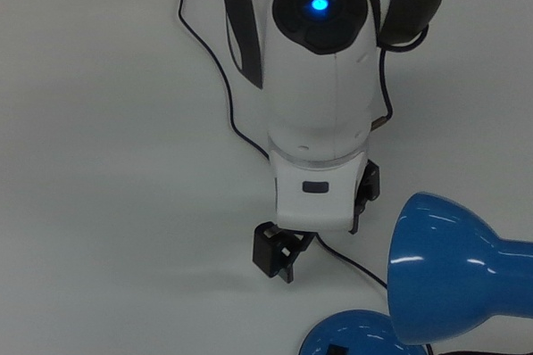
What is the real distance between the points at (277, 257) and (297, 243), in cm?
2.7
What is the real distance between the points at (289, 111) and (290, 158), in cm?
6.0
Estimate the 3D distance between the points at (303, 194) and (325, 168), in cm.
2.8
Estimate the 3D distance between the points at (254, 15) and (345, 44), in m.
0.099
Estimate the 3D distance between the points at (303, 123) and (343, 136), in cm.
4.1
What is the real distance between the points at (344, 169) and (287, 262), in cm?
16.7
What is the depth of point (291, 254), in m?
0.793
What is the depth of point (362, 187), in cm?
83.1
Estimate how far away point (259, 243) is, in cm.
77.6
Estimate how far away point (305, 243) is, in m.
0.785
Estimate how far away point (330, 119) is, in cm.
61.3
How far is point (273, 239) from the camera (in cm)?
75.4
